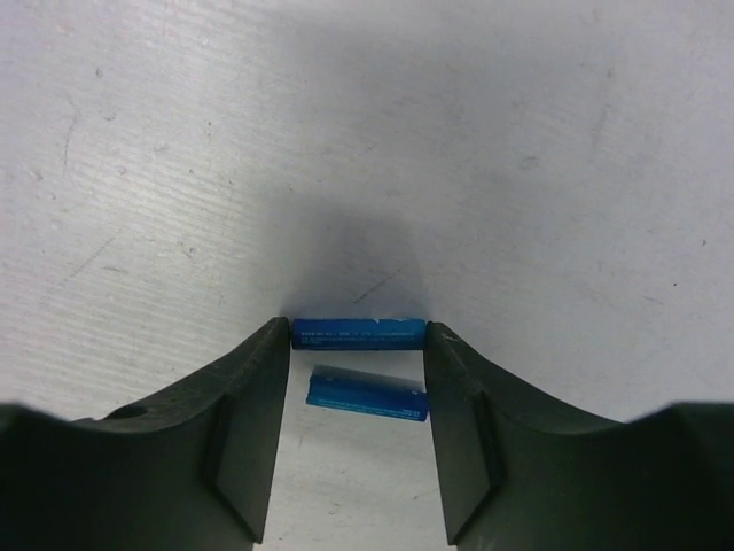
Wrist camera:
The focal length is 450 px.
What is the distance between point <118, 84> and point <40, 276>, measured point to point?
Options: 6.5 centimetres | 9.4 centimetres
Answer:
6.5 centimetres
Point <217, 103> to point <547, 447>, how far?
Options: 11.3 centimetres | 18.4 centimetres | 7.0 centimetres | 29.8 centimetres
Answer:
11.3 centimetres
Along the viewing direction, how far away is point <506, 98>?
Options: 21.6 centimetres | 12.3 centimetres | 37.9 centimetres
Answer:
12.3 centimetres
camera to point <217, 103> distance pls
Options: 21.5 centimetres | 11.9 centimetres
Answer:
11.9 centimetres
Point <506, 98> is how far from point <178, 401>?
Options: 10.9 centimetres | 74.1 centimetres | 20.7 centimetres | 39.2 centimetres
Answer:
10.9 centimetres
So how much further back is point <40, 276> than point <118, 84>, then?
Options: 1.2 centimetres | 7.8 centimetres | 4.1 centimetres | 2.2 centimetres
Answer:
2.2 centimetres
Is point <264, 194> nearer the camera than point <178, 401>, or is it the reverse?
Options: point <264, 194> | point <178, 401>
Answer:
point <178, 401>
distance from camera to point <547, 447>?
Options: 6.5 centimetres | 4.4 centimetres
Answer:
4.4 centimetres
